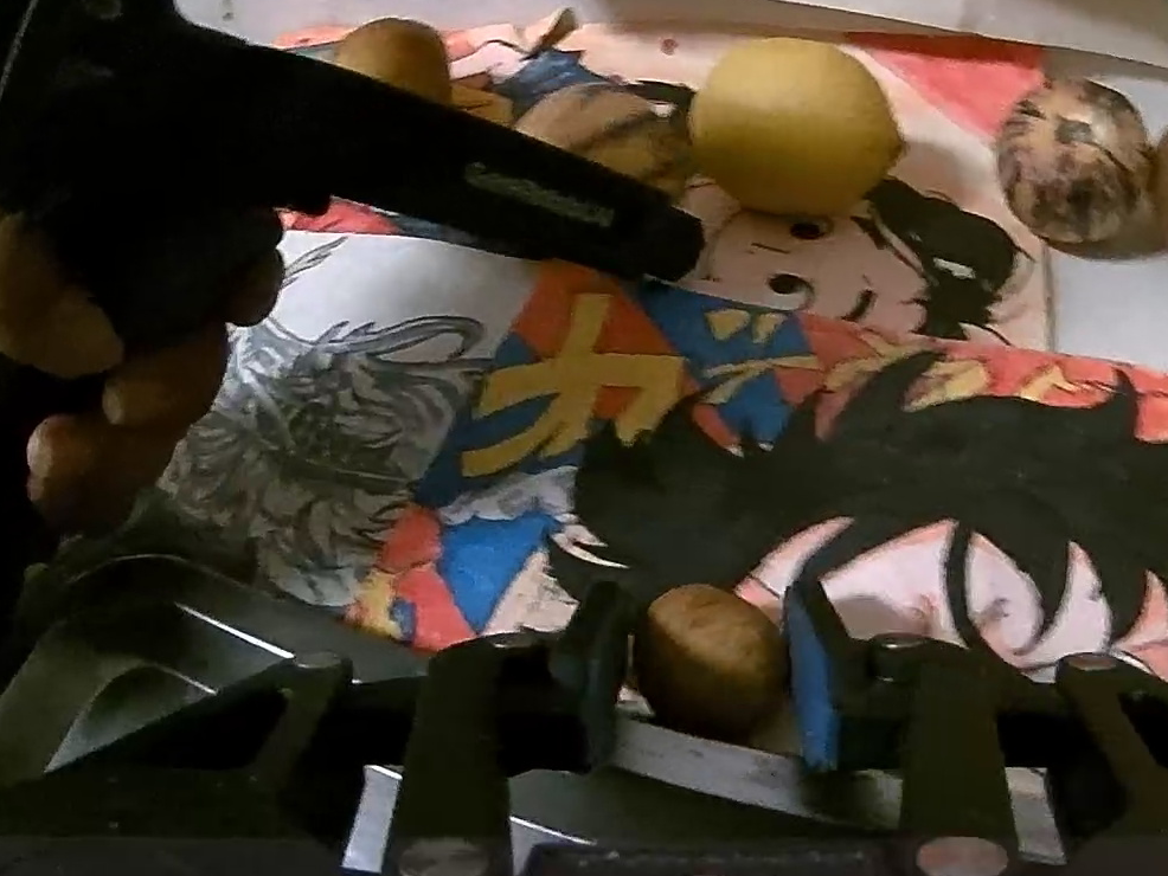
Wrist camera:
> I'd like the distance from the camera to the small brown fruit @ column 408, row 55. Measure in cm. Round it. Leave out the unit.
29
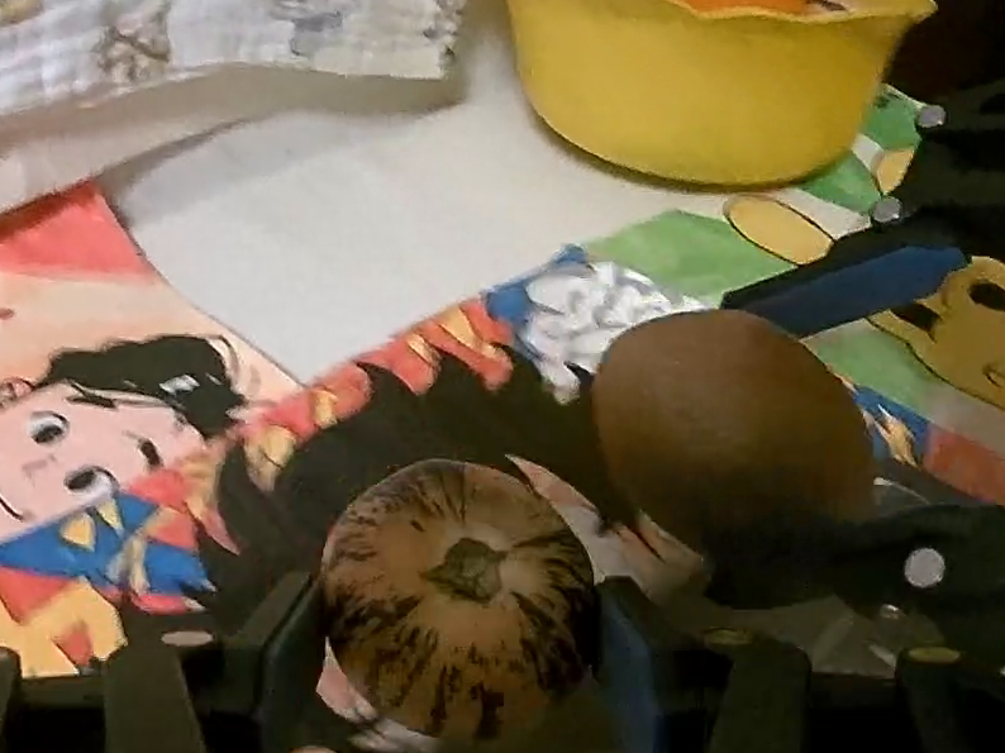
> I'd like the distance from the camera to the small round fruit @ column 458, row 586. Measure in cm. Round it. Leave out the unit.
15
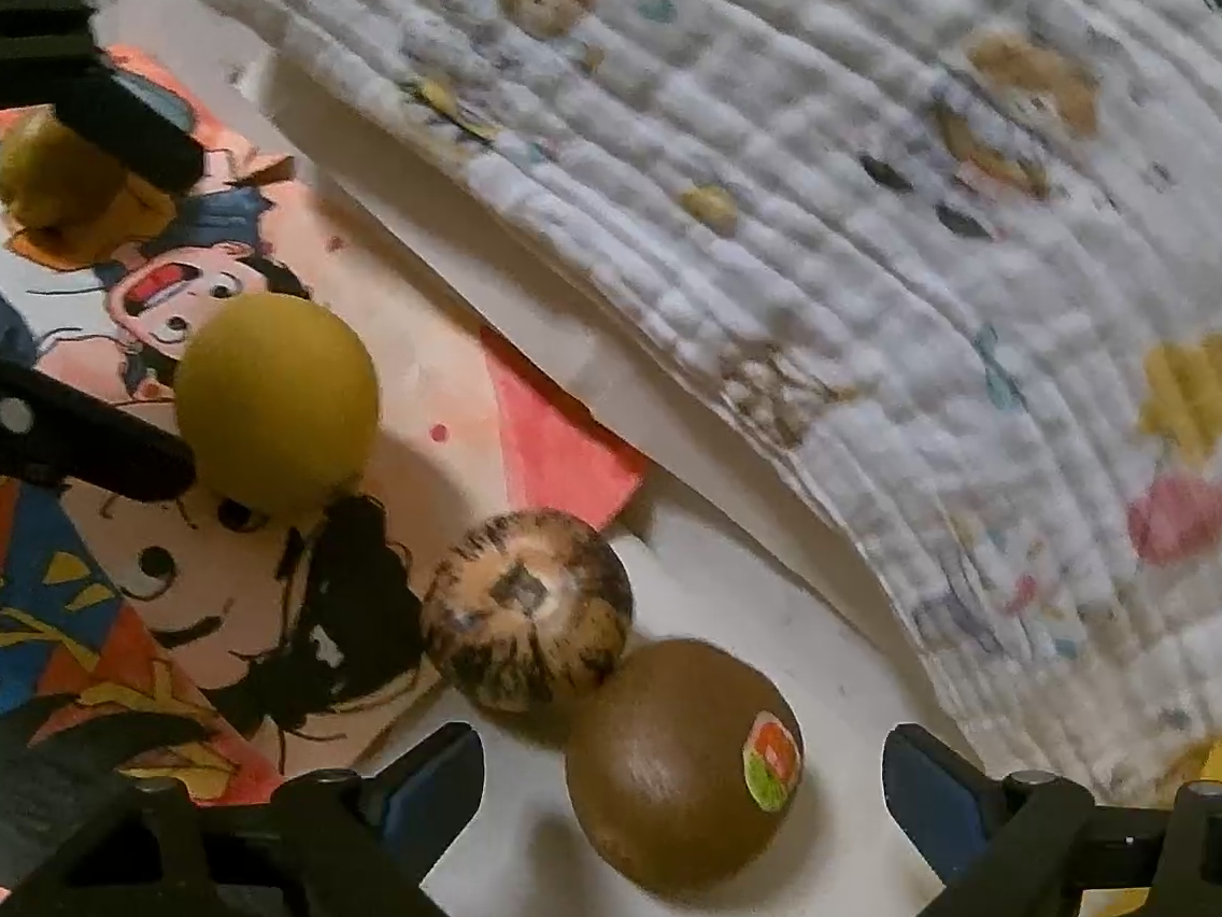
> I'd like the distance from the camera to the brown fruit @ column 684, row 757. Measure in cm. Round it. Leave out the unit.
17
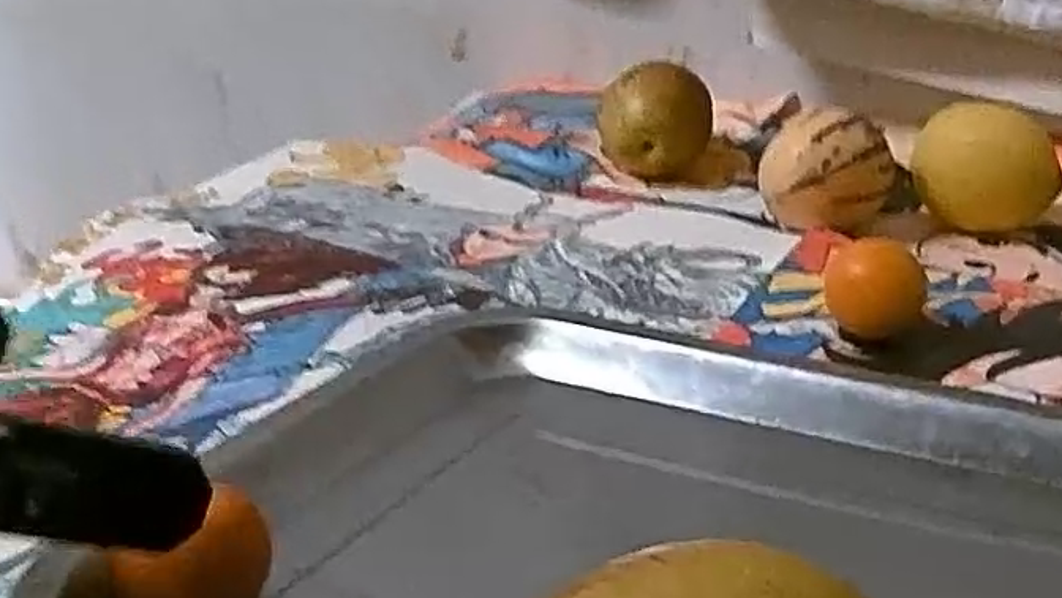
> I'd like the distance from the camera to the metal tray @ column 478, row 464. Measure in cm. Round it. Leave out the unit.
31
